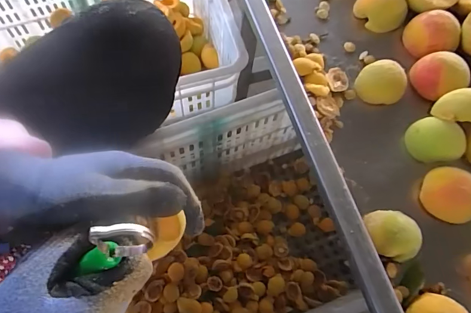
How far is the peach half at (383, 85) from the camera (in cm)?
41.3
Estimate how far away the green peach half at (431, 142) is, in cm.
38.4
